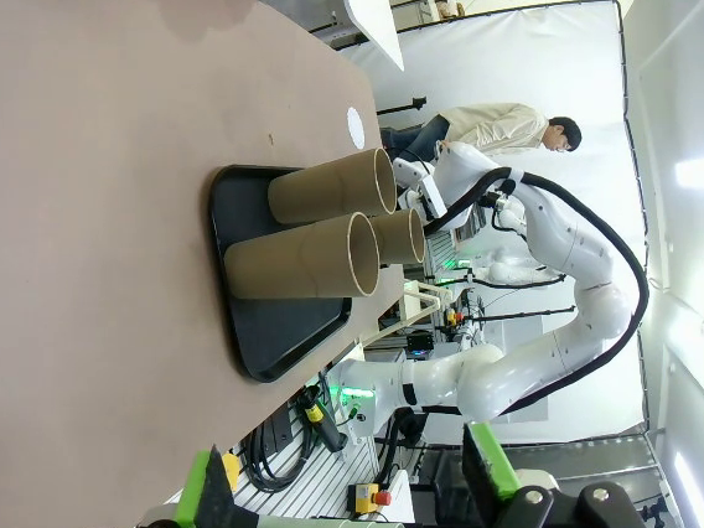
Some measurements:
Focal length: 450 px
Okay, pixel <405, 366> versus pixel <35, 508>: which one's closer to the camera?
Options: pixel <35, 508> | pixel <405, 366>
pixel <35, 508>
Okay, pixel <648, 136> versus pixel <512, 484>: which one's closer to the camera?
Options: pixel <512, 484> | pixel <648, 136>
pixel <512, 484>
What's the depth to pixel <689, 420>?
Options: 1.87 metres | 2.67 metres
2.67 metres
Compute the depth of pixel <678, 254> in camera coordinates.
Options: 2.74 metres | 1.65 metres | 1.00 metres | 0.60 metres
2.74 metres
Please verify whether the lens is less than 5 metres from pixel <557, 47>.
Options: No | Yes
Yes
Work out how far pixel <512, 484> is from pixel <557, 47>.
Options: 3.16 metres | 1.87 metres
3.16 metres
